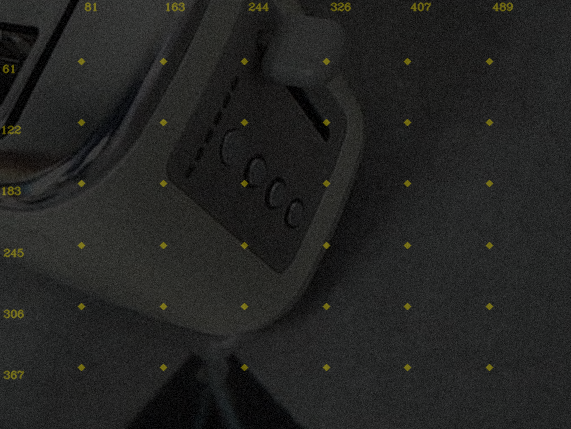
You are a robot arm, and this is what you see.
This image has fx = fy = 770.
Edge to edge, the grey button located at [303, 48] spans 2.9cm.
